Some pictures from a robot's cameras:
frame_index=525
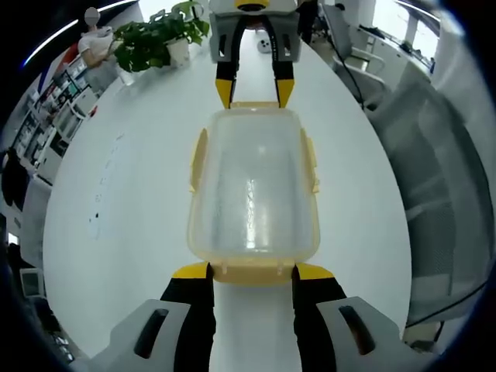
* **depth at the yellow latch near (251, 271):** 4 in
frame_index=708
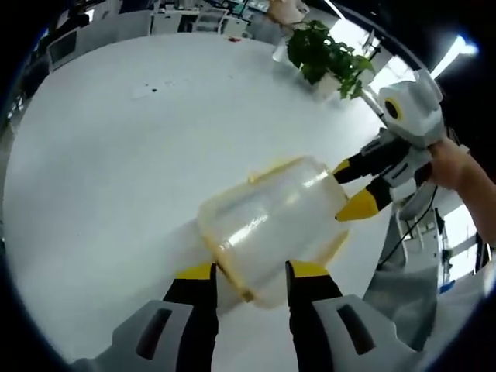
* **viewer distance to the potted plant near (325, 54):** 15 in
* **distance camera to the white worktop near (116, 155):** 7 in
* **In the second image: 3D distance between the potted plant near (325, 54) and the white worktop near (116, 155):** 25 in
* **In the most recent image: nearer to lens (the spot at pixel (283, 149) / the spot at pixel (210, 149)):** The spot at pixel (210, 149)
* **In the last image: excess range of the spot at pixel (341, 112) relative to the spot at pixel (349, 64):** 8 in
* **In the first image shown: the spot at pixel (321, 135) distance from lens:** 10 in
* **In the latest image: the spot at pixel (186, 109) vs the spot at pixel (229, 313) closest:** The spot at pixel (229, 313)
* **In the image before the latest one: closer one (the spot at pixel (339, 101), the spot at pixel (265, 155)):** The spot at pixel (265, 155)
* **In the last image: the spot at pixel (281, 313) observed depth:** 7 in
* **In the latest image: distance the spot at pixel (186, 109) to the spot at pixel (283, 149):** 8 in
